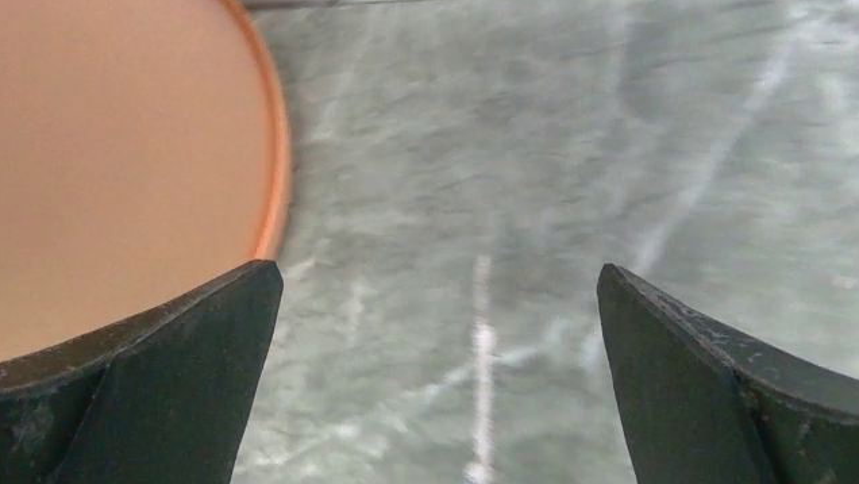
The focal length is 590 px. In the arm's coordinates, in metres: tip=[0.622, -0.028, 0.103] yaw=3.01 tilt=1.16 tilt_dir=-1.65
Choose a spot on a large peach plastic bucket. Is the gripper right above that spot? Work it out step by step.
Large peach plastic bucket: at (89, 143)
Going straight down, the gripper lands at: (467, 309)
Offset right in the image ~ -0.090 m
Offset up in the image ~ 0.032 m
Image right, in the arm's axes = (cos(yaw), sin(yaw)) = (cos(3.01), sin(3.01)) = (-0.991, 0.131)
Image up, in the arm's axes = (-sin(yaw), cos(yaw)) = (-0.131, -0.991)
Move = offset right * image right + offset up * image up = -0.090 * (-0.991, 0.131) + 0.032 * (-0.131, -0.991) = (0.085, -0.044) m
Goal = tip + move = (0.622, -0.028) + (0.085, -0.044) = (0.707, -0.072) m
Length of the move = sqrt(0.085**2 + (-0.044)**2) = 0.096 m
Lined up (within 0.02 m)? 0.096 >= 0.02, so no
